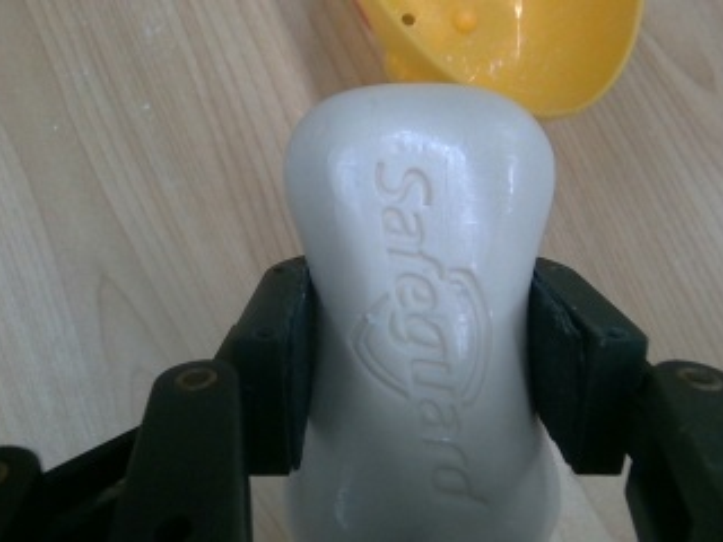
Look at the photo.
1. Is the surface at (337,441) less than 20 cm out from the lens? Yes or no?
yes
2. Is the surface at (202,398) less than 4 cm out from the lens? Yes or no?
no
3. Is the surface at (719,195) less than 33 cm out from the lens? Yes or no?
yes
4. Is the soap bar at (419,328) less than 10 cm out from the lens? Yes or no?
yes
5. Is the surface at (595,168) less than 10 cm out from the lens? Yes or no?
no
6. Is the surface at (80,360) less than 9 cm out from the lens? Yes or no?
no
